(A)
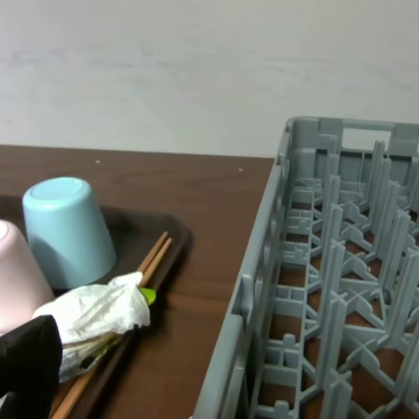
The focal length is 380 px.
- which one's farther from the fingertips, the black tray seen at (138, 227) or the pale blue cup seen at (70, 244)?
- The black tray.
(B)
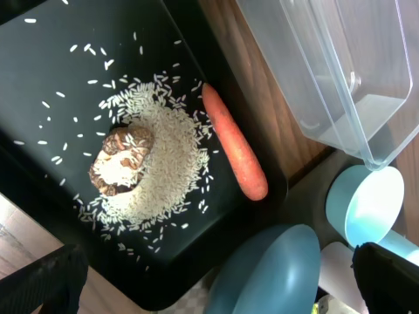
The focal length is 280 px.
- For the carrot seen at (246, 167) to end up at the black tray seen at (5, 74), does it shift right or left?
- Left.
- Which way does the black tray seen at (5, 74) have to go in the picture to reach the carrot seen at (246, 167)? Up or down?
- Down.
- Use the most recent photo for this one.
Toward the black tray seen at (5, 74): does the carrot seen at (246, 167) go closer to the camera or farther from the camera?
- Closer.
